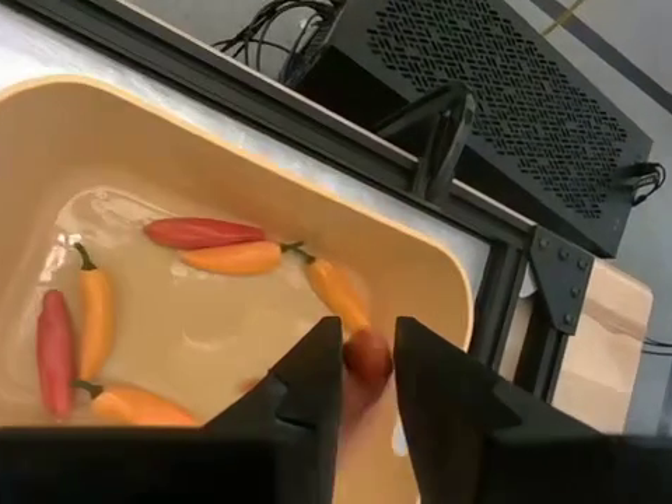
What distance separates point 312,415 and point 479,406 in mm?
24

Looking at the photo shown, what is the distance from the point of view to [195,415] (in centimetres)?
23.1

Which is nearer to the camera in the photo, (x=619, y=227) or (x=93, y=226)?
(x=93, y=226)

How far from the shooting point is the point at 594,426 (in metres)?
0.366

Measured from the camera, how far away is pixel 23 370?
201 mm

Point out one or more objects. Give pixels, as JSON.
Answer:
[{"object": "small reddish-orange pepper", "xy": [368, 356]}]

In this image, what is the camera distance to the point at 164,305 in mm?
227

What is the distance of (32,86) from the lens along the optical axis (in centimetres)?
13.7

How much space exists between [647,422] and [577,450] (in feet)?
7.379

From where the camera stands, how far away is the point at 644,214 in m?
1.836

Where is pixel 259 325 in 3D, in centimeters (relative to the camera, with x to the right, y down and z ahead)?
(-4.1, 4.0, 24.6)

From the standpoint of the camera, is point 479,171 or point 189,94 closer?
point 189,94

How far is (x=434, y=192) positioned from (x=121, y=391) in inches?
7.84

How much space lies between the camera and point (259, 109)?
243mm

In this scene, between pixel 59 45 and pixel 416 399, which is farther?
pixel 59 45

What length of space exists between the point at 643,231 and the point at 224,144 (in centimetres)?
209.2

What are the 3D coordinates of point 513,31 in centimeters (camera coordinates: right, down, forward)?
(27.2, -34.0, 70.6)

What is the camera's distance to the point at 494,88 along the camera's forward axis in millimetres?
688
